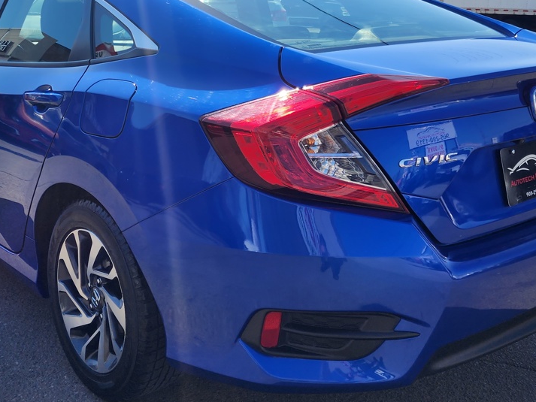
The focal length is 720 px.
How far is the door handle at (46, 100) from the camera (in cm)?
222.4
